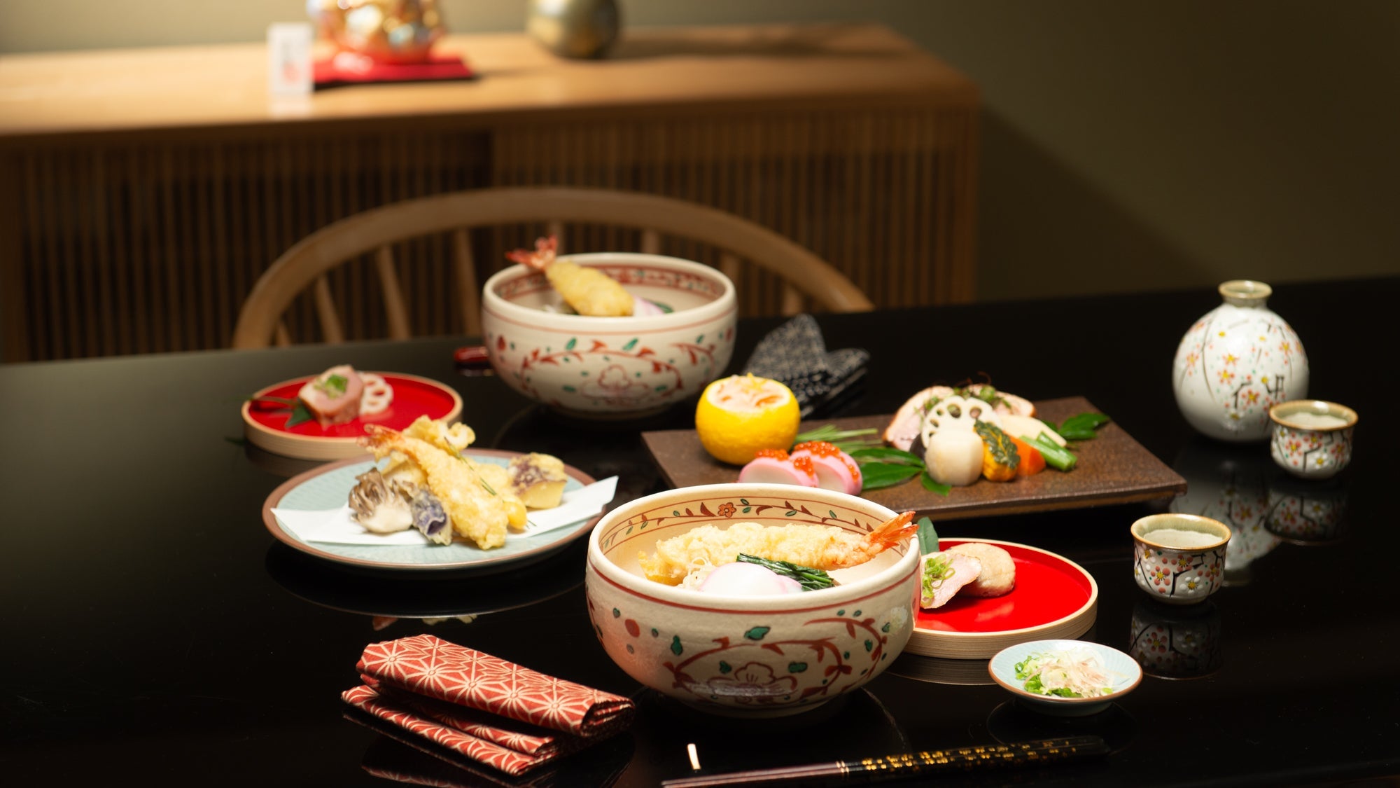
<question>camera to the folded cloth napkin at pixel (477, 688) distance pls
A: 0.44 metres
B: 1.18 metres
C: 1.94 metres
D: 0.72 metres</question>
<answer>B</answer>
<question>which is nearer, the gold-tipped chopstick at pixel (908, 765) or the dark wooden tray
A: the gold-tipped chopstick
B: the dark wooden tray</question>
<answer>A</answer>
<question>What's the camera depth reading for the teal ceramic plate at pixel (411, 555)?
A: 2.77 metres
B: 5.63 metres
C: 1.36 metres</question>
<answer>C</answer>
<question>how far apart the gold-tipped chopstick at pixel (908, 765) and the folded cloth napkin at pixel (477, 688)
A: 0.12 metres
B: 0.06 metres
C: 0.22 metres
D: 0.03 metres</question>
<answer>C</answer>
<question>Compute the depth of the large ceramic bowl at pixel (749, 627) in camera coordinates.
A: 1.13 metres
B: 0.52 metres</question>
<answer>A</answer>
